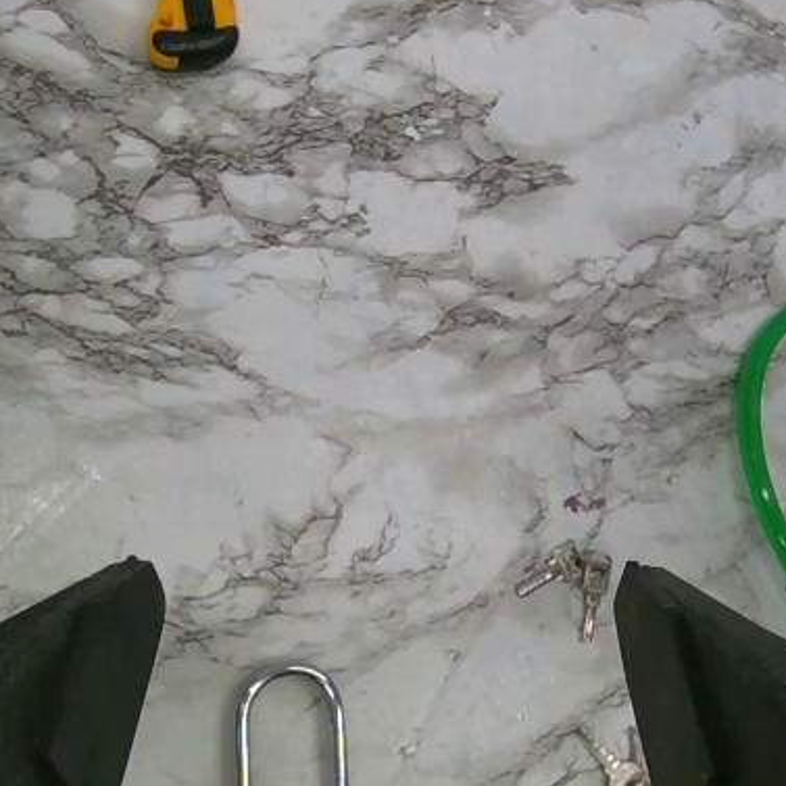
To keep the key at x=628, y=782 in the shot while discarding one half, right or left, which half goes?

Left

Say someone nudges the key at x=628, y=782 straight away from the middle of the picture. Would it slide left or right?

Right

